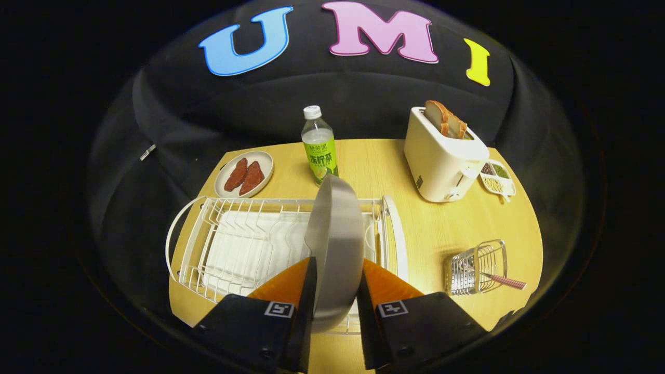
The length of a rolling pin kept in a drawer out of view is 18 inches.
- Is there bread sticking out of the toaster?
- Yes, bread is sticking out of the top of the toaster.
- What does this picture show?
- A gripper holds a rounded metallic object over a wooden table set with a dish rack, a bottle, a toaster and other kitchen items, with colorful letters on a dark backdrop behind it.
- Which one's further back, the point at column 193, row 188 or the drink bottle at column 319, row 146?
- the point at column 193, row 188
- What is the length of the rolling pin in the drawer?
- 18 inches
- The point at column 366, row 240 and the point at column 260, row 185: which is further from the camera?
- the point at column 260, row 185
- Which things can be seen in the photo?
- A gripper, a metallic object, a dish rack, a plate of reddish-brown food, a bottle, a toaster with bread, a small divided dish, a wire basket and three colorful letters are in view.
